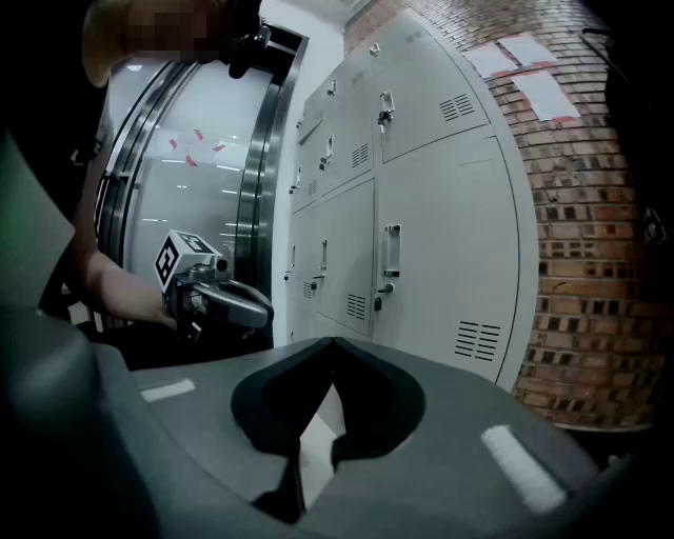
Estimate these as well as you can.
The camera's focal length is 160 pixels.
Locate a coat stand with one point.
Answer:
This photo doesn't show any coat stand.
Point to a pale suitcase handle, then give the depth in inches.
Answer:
I can't answer that: there isn't a pale suitcase handle in the photo.
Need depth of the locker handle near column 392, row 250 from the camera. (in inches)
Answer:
Maybe 13.6 inches.
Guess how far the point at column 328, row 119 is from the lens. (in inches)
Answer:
It's roughly 23.5 inches from the lens.
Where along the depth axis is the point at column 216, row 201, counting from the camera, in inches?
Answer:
Maybe 29.1 inches.
